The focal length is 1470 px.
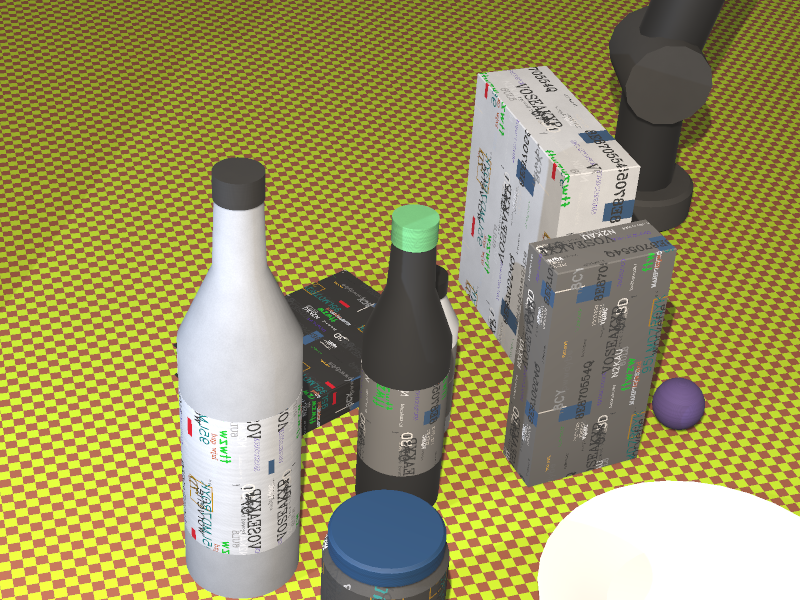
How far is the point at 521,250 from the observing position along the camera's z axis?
1132mm

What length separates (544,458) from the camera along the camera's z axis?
3.460 ft

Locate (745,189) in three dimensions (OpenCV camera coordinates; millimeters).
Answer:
(337, -108, 1435)

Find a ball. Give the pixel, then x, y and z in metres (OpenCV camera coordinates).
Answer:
[678,403], at (0.209, 0.078, 1.103)

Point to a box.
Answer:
(533, 185)

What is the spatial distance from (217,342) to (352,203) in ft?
1.762

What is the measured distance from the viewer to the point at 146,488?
41.08 inches

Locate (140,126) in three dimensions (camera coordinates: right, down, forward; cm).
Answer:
(-26.0, -17.4, 147.3)

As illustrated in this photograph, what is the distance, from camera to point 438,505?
1045 mm

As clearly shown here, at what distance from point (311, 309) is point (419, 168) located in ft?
0.989

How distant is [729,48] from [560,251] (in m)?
0.811

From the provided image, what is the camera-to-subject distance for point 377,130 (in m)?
1.492

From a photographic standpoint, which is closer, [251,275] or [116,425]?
[251,275]

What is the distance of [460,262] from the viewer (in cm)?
126.5

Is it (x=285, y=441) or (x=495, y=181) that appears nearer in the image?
(x=285, y=441)

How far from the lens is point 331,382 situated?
43.52 inches

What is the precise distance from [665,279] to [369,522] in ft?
0.909

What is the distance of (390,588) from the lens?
85.6cm

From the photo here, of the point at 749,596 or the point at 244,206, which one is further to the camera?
the point at 749,596
